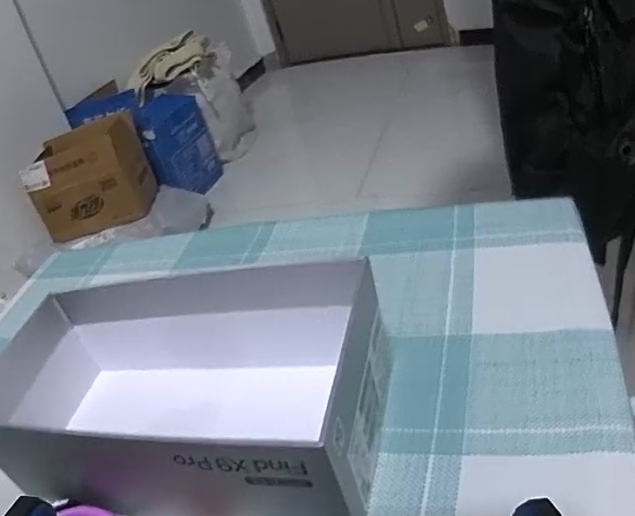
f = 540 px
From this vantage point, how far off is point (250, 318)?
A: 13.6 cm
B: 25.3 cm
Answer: B
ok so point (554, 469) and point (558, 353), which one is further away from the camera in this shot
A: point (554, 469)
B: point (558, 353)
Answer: B
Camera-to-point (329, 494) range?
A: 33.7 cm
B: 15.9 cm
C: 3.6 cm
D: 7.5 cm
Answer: B
